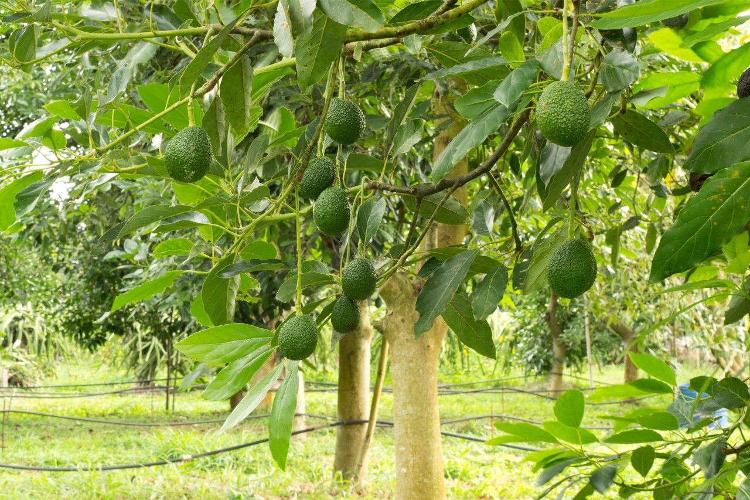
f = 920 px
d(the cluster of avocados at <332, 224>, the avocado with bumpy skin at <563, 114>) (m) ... 0.49
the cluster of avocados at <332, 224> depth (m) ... 1.54
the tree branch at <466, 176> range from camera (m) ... 1.57
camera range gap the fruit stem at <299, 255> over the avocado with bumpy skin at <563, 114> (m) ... 0.33
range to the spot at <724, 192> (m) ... 1.22
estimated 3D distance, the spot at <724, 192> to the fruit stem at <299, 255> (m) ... 0.68
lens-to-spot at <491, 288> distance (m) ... 1.68
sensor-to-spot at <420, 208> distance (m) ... 1.86
